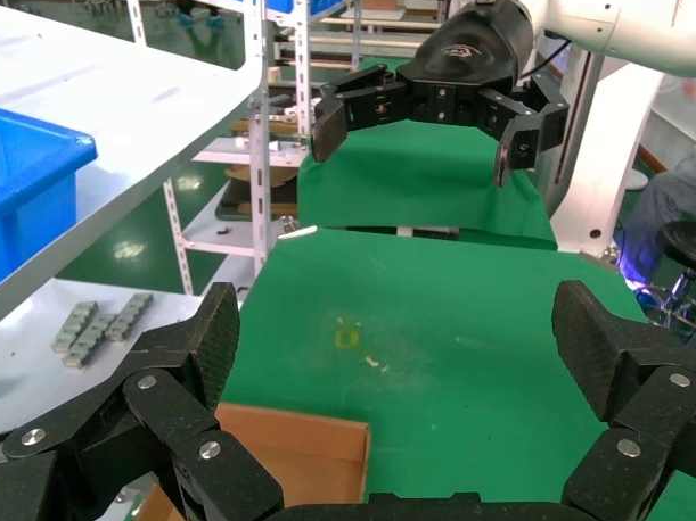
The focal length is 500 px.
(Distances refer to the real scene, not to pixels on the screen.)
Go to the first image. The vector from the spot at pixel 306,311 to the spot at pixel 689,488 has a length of 49.3 cm.
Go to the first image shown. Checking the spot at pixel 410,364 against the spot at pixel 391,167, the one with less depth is the spot at pixel 410,364.
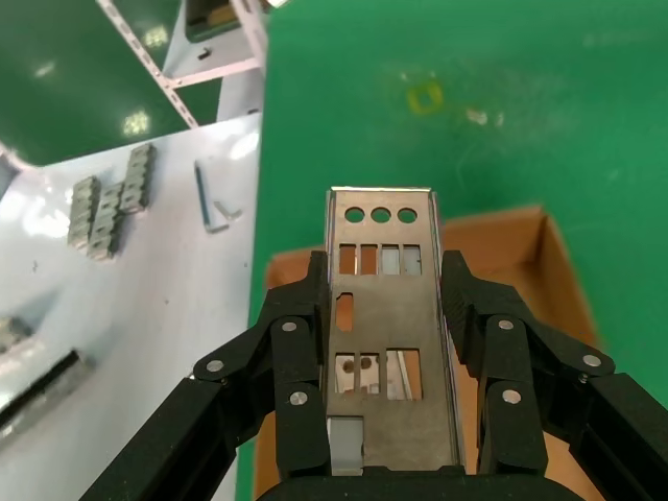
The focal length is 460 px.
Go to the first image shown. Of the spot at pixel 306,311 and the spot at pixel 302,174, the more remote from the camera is the spot at pixel 302,174.
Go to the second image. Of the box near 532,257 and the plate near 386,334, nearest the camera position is the plate.
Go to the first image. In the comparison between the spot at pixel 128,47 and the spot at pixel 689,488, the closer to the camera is the spot at pixel 689,488.
